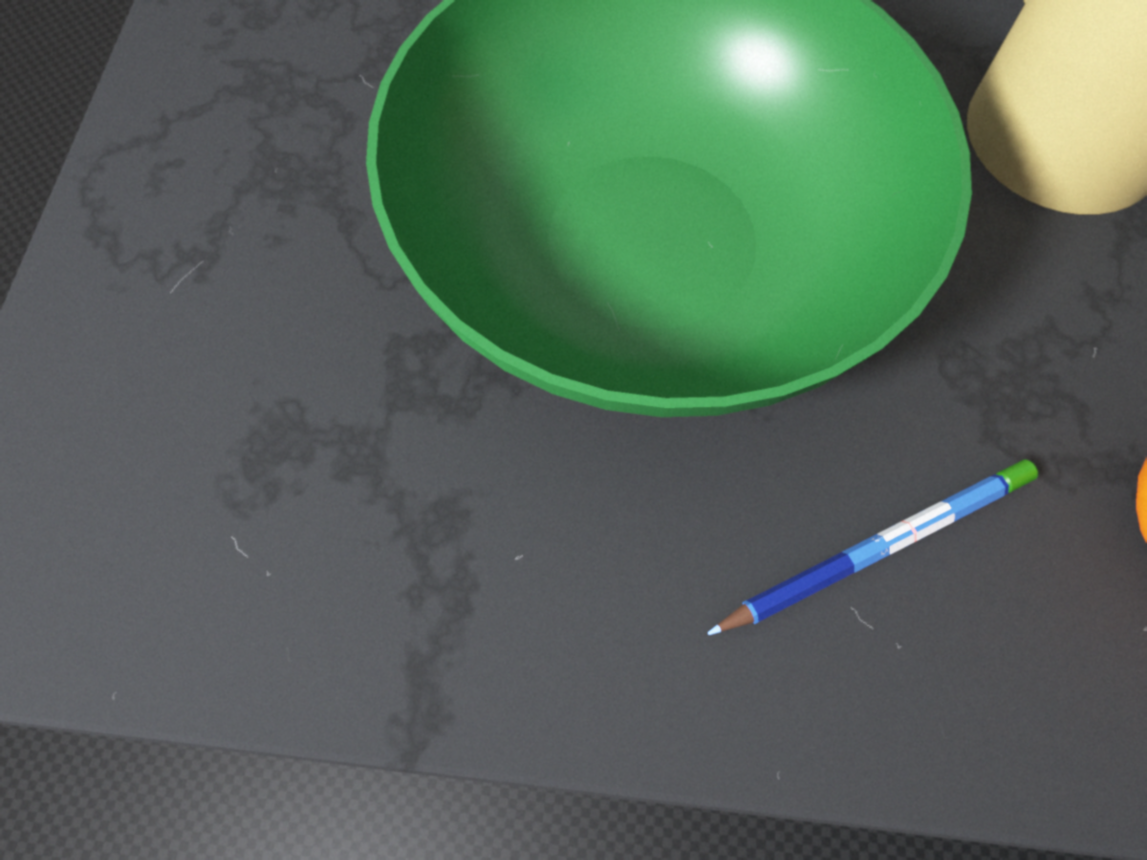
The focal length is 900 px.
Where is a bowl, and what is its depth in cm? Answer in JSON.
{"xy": [669, 191], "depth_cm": 34.8}
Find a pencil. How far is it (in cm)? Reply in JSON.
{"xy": [878, 546], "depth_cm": 28.9}
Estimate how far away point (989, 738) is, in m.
0.272
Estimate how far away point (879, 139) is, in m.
0.324
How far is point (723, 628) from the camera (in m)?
0.280
